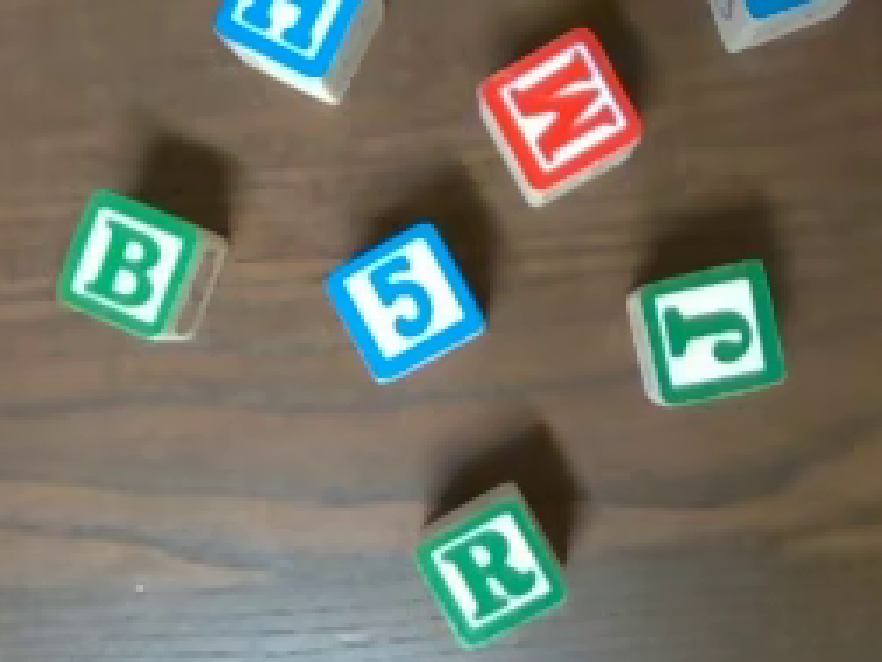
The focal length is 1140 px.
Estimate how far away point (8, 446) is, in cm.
32.4
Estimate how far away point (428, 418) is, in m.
0.312
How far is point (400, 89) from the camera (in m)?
0.303
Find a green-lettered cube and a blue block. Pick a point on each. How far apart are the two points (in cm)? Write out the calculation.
Green-lettered cube: at (145, 260), depth ≈ 28.3 cm
Blue block: at (400, 295), depth ≈ 27.8 cm
Gap in the image plane ≈ 6.4 cm
Depth gap = 28.3 - 27.8 = 0.5 cm
Total distance = √(gap in the image plane² + depth gap²) = √(6.4² + 0.5²) = 6.4 cm
